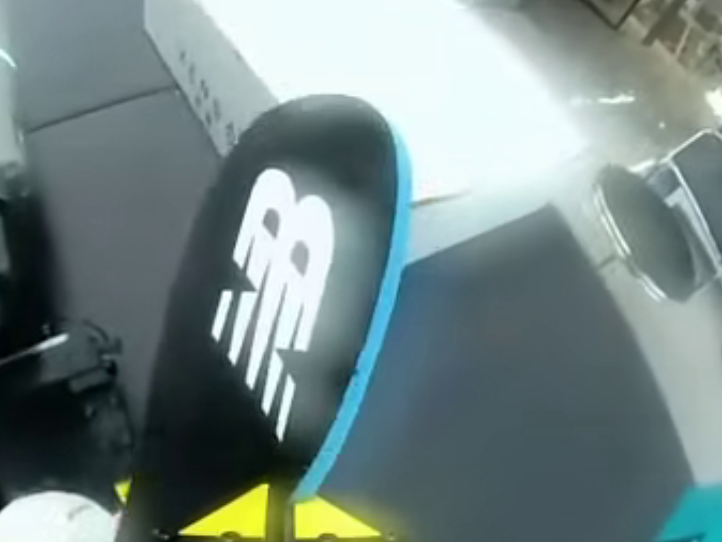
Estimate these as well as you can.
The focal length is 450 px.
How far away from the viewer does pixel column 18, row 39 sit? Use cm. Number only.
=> 35.9
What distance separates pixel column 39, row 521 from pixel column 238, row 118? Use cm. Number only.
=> 27.5
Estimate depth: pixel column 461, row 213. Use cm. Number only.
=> 31.6
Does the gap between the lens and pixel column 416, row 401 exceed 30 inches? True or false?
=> False.
